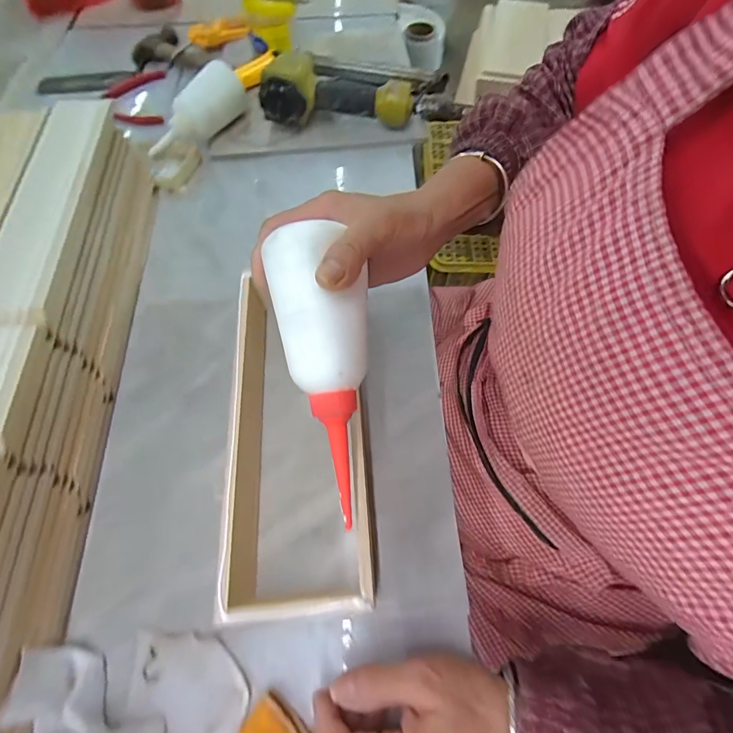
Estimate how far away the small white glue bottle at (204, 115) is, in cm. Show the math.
Edge pixels: (149, 157), (235, 71)
Actual size ≈ 16.2 cm
Size in the image = √((235 − 149)² + (157 − 71)²) = 122 px
Focal length ≈ 380 px
Depth = focal length × actual size ÷ size in the image = 380 × 16.2 ÷ 122 = 50.5 cm
